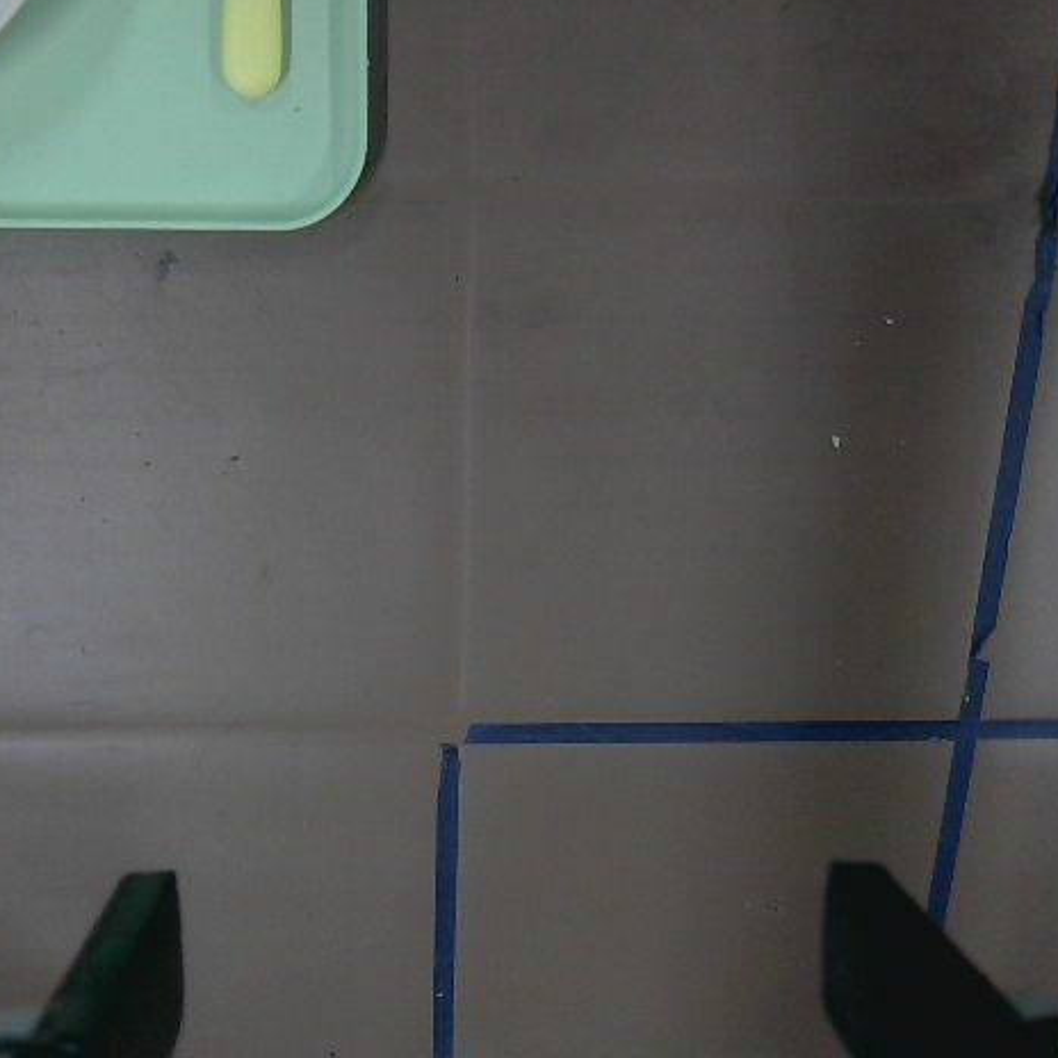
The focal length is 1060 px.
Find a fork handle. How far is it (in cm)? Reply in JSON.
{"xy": [249, 35], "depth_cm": 39.0}
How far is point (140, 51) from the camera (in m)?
0.394
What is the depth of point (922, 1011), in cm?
11.7
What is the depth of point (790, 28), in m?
0.398
